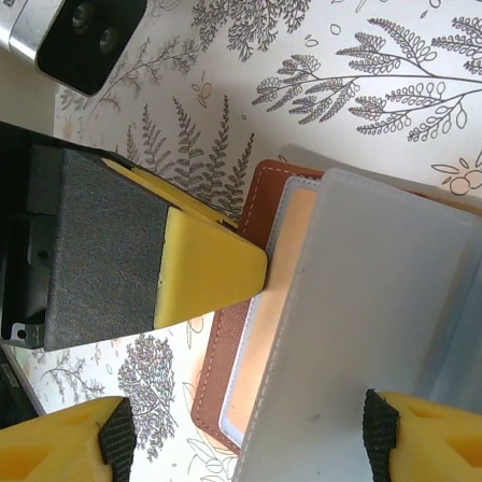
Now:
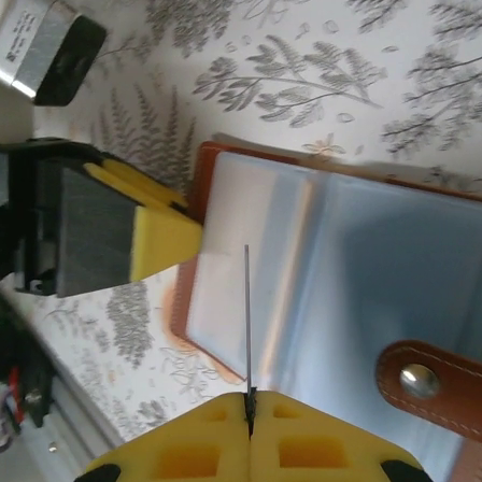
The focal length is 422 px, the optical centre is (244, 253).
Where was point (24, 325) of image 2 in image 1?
[18, 381]
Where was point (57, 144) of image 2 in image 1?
moved
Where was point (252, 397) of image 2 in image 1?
on the gripper
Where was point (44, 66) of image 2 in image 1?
moved
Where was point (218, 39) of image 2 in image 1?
[292, 33]
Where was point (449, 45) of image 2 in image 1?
out of view
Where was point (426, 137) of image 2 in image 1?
out of view
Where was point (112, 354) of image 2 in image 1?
hidden
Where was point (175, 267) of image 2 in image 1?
[215, 331]
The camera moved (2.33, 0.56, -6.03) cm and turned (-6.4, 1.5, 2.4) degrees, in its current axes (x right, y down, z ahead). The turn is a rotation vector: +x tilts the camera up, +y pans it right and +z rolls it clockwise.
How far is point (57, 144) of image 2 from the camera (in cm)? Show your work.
Match in image 1: it moved, so can't triangulate
Depth by eye ~ 20.0 cm
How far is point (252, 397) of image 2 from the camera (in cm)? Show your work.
Match in image 1: it moves with the camera, so can't triangulate
Depth by eye ~ 8.6 cm
